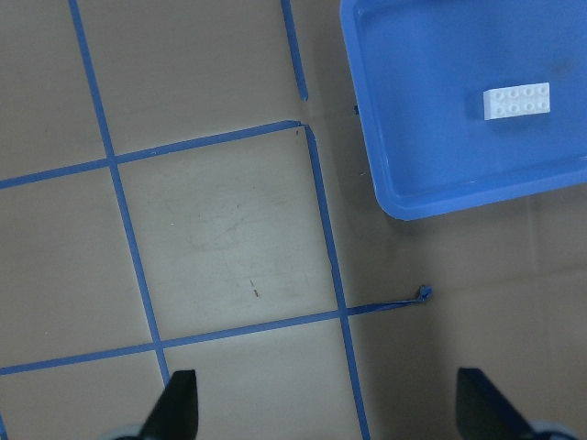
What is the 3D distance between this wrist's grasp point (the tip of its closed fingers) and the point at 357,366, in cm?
40.7

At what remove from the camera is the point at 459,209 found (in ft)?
1.56

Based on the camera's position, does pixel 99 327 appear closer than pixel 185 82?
No

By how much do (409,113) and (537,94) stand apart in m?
0.14

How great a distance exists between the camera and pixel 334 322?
53.4cm

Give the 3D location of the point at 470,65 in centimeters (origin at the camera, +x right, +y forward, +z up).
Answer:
(19.7, 48.2, 17.7)

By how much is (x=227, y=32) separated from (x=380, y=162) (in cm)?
23.0

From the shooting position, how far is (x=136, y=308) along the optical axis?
54.1 cm

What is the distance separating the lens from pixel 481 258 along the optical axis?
1.689ft

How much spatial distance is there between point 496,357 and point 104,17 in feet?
2.05

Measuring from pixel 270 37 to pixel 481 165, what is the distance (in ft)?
0.94

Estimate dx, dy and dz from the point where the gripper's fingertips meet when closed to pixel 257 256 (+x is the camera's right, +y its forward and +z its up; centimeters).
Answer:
(-6.0, 36.5, 1.5)

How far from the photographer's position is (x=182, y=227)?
0.52 m

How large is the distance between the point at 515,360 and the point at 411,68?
0.38m

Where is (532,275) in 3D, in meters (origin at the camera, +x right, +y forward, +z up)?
(0.287, 0.515, -0.065)

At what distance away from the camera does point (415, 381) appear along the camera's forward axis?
54.1 cm

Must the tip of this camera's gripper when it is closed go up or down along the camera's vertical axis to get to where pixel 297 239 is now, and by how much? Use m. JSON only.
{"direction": "up", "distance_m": 0.036}

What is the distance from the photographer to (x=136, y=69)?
498 millimetres

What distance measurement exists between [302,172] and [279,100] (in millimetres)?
88

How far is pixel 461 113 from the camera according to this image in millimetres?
490

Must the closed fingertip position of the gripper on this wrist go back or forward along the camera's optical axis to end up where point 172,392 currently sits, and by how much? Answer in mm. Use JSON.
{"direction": "back", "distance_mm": 33}

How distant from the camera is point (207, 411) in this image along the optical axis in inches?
21.98

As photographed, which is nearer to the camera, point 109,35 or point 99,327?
point 109,35

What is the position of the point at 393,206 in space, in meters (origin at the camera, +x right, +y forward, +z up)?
(0.110, 0.476, 0.017)
